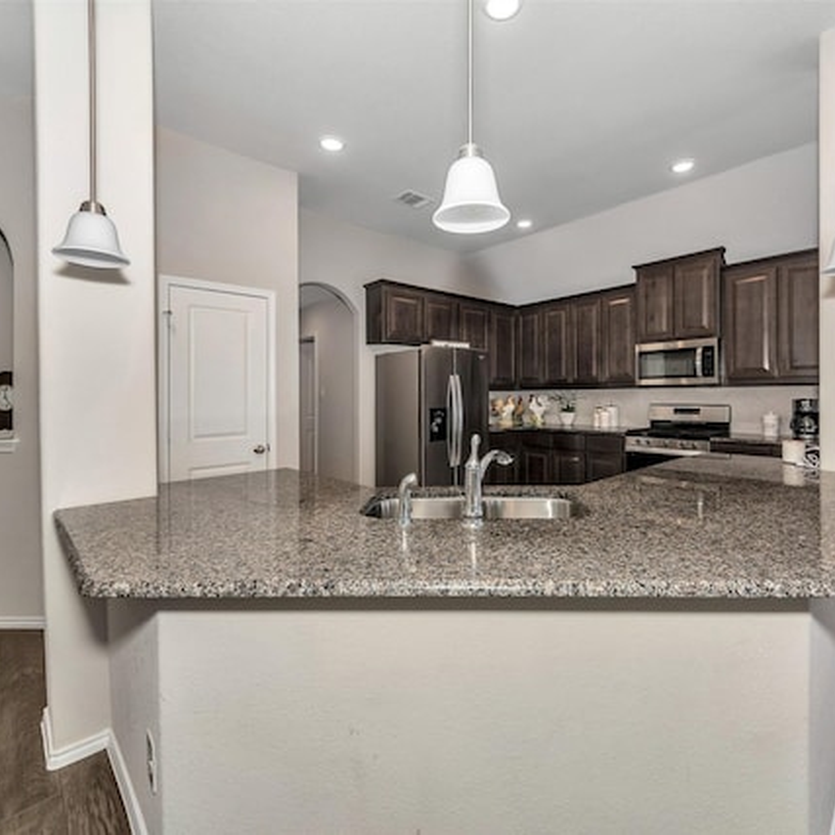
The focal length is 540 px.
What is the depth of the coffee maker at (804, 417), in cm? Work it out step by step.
Edge pixels: (804, 397), (804, 440)
Real span ≈ 30.3 cm
Span in pixels = 440 - 397 = 43 px
Depth = focal length * real span / span in pixels = 540 * 30.3 / 43 = 380.5 cm
